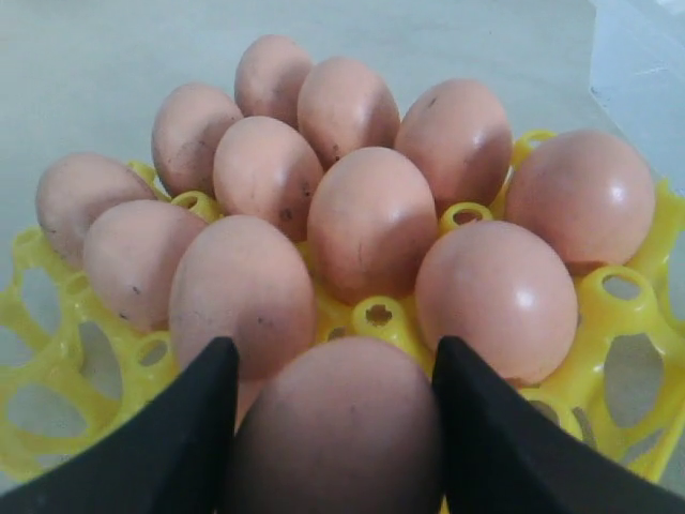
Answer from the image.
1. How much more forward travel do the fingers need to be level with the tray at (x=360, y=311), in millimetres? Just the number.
35
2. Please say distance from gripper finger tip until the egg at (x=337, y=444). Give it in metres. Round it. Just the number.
0.03
